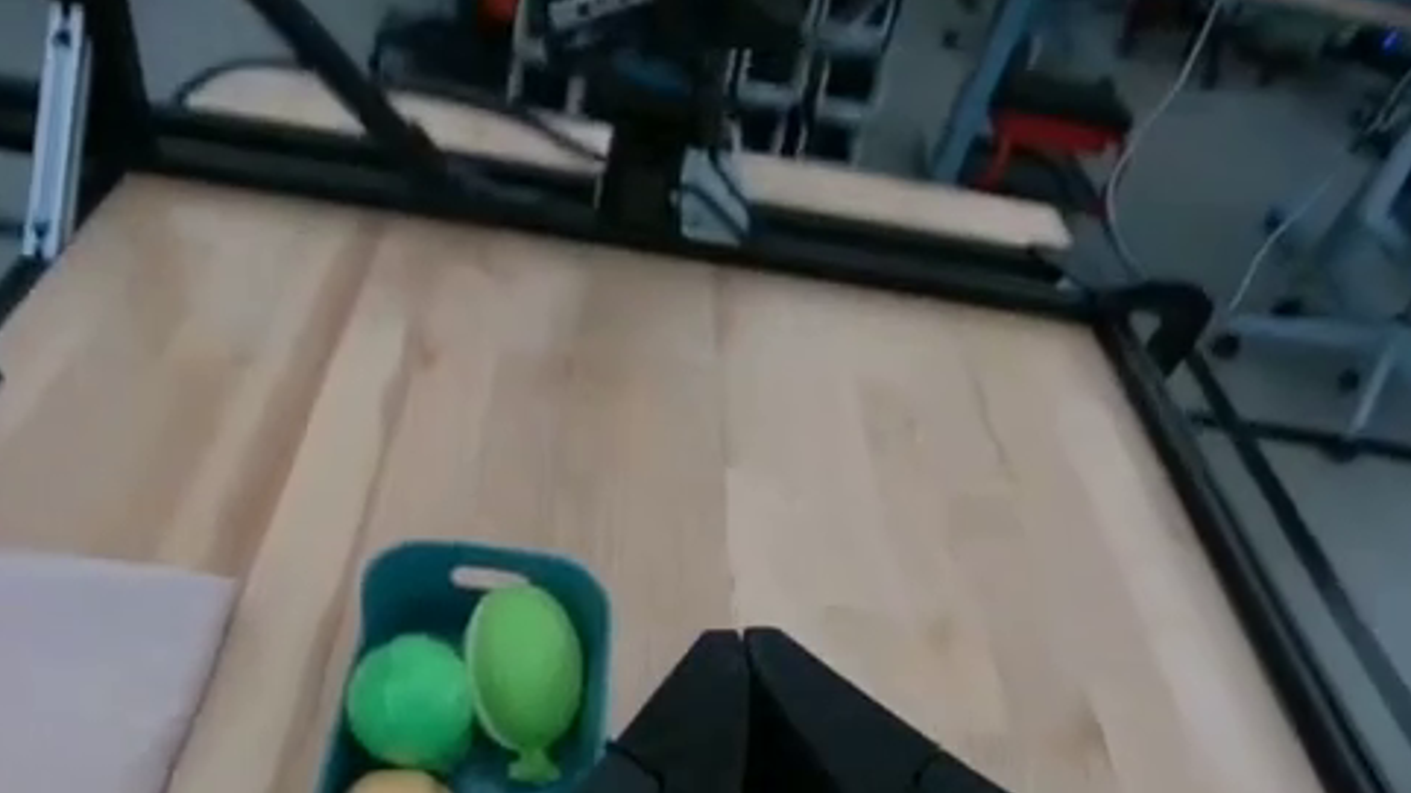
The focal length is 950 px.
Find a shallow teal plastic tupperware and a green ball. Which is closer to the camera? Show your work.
Shallow teal plastic tupperware: pixel (417, 601), depth: about 39.8 cm
Green ball: pixel (411, 686), depth: about 34.8 cm
Comparison: 34.8 < 39.8
Closer to the camera: green ball
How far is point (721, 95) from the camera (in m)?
0.605
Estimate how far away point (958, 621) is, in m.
0.493
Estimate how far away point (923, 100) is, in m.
2.821
